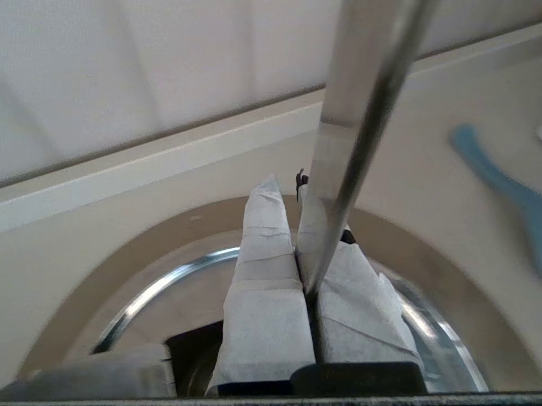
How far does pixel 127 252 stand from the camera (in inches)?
9.61

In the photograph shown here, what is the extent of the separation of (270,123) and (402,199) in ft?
0.38

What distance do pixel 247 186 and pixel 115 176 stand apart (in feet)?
0.32

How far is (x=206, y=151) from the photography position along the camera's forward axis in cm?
27.8

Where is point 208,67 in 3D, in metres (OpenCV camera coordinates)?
(-0.045, -0.096, 0.255)

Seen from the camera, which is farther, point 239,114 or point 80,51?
point 239,114

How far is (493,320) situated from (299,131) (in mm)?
190

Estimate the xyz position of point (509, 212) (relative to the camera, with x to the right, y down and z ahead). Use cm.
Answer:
(17.7, 0.7, 27.1)

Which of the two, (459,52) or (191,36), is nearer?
(191,36)

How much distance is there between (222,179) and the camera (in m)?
0.28

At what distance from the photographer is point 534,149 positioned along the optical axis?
0.987ft

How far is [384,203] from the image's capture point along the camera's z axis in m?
0.28

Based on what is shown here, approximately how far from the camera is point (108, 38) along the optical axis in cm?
21.4

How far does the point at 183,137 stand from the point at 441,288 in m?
0.21

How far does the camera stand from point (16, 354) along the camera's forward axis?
21.3 centimetres

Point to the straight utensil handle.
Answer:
[368, 112]

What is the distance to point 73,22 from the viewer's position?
19.9 centimetres
